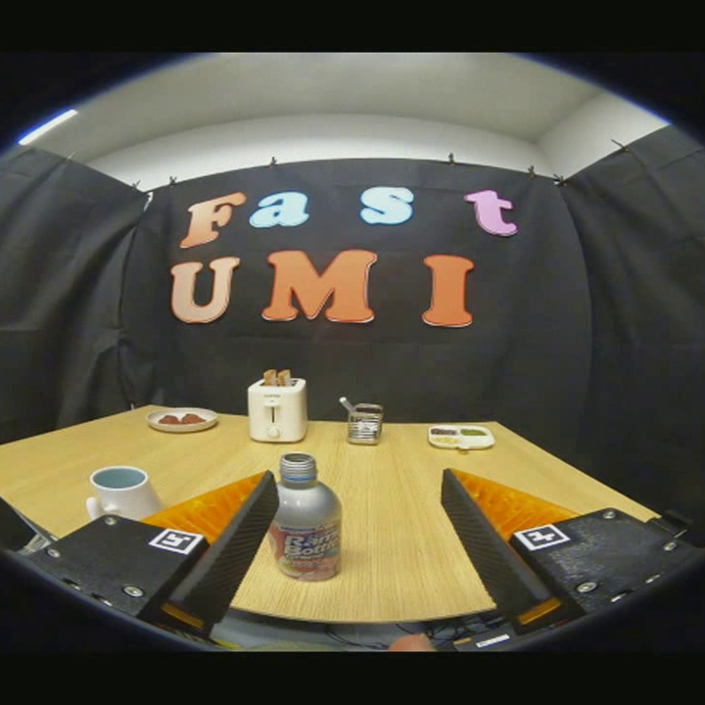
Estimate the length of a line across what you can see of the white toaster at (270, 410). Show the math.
Real size ≈ 15.4 cm
Opposite edges: (248, 412), (306, 409)
Apparent size = √((306 - 248)² + (412 - 409)²) = 58 px
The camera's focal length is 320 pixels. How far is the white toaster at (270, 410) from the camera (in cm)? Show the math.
Distance = focal length · real size / apparent size = 320 · 15.4 / 58 = 85.0 cm
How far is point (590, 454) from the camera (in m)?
0.847
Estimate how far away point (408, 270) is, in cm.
100.6
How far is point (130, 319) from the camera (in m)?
1.071
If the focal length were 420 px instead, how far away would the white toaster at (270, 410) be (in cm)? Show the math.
Distance = focal length · real size / apparent size = 420 · 15.4 / 58 = 111.5 cm
